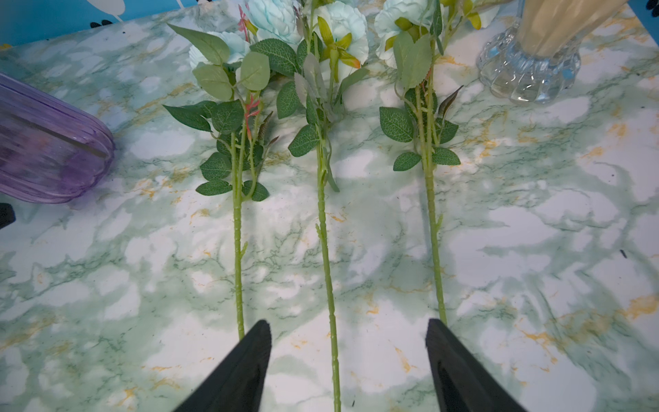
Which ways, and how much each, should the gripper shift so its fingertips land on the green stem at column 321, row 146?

The green stem at column 321, row 146 is 0.8 in to the left, 1.4 in up and 5.6 in forward.

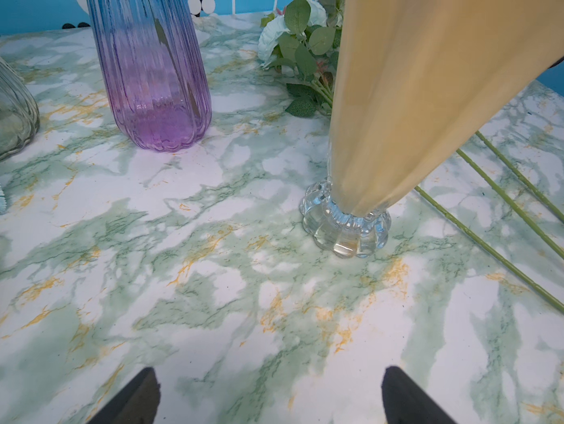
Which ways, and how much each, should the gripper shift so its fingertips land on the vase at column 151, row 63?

The vase at column 151, row 63 is 4.2 in to the left, 4.0 in up and 8.9 in forward.

